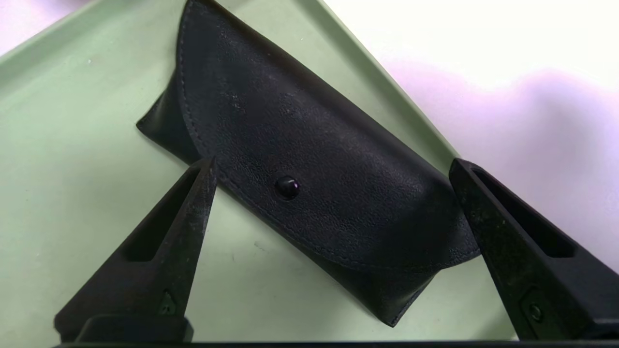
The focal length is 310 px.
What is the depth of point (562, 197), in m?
0.17
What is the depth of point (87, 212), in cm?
15.8
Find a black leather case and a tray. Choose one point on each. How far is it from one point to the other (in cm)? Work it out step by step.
Black leather case: at (245, 108), depth ≈ 13.2 cm
Tray: at (87, 174), depth ≈ 16.1 cm
Offset across the image ≈ 9.3 cm
Depth offset = 16.1 - 13.2 = 2.9 cm
Straight-line distance = sqrt(offset across the image^2 + depth offset^2) = sqrt(9.3^2 + 2.9^2) = 9.7 cm
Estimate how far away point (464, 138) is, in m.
0.18
